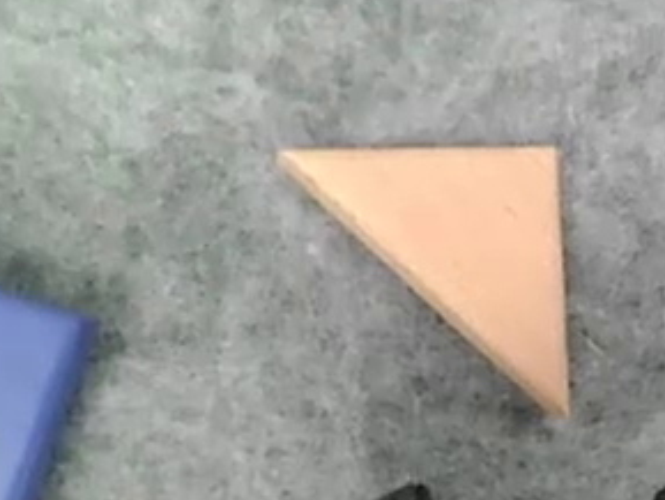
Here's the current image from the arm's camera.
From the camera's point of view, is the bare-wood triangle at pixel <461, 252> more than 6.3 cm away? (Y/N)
Y.
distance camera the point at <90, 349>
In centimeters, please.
13.8 cm.
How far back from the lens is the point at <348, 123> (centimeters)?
Roughly 14.1 cm.
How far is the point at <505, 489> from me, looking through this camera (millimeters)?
Roughly 135 mm.
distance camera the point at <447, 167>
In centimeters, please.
About 13.1 cm.
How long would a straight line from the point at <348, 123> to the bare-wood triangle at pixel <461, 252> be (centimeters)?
It's about 2.4 cm.
